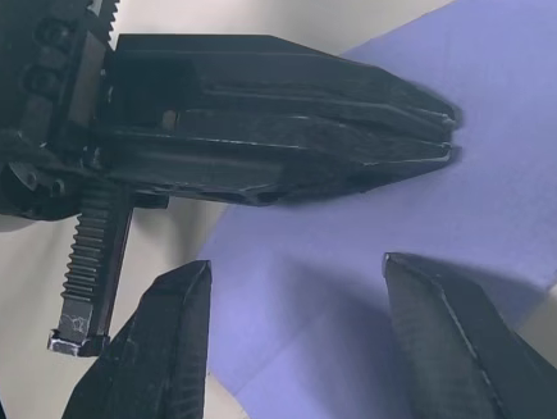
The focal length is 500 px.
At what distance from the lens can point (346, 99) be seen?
9.5 centimetres

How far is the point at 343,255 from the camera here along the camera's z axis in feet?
0.390

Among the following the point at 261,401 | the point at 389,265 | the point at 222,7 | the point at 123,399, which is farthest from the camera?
the point at 222,7

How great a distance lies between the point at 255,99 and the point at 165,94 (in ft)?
0.072

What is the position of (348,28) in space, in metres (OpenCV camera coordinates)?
(0.020, -0.050, 0.142)

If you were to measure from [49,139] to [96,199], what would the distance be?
0.100 feet

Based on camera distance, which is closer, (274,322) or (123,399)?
(123,399)

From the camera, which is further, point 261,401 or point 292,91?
point 261,401

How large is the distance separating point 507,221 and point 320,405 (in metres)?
0.057

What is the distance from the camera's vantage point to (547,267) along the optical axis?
0.308 feet

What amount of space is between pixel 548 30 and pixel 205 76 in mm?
70

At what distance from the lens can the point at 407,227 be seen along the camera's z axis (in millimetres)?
111

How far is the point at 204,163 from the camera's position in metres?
0.105

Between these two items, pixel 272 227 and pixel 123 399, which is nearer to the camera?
pixel 123 399

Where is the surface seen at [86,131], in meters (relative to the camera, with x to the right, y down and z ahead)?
(-0.042, -0.017, 0.107)

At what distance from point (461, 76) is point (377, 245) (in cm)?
4.2

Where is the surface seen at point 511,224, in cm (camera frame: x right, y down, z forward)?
(4.5, 0.3, 9.8)

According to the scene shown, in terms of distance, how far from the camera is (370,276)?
113mm

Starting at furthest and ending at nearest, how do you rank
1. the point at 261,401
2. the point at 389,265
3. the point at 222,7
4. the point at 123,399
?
1. the point at 222,7
2. the point at 261,401
3. the point at 389,265
4. the point at 123,399

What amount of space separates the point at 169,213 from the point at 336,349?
0.083 metres

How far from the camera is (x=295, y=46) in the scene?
3.85 inches

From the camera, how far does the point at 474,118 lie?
0.108m

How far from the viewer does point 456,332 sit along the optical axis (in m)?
0.069
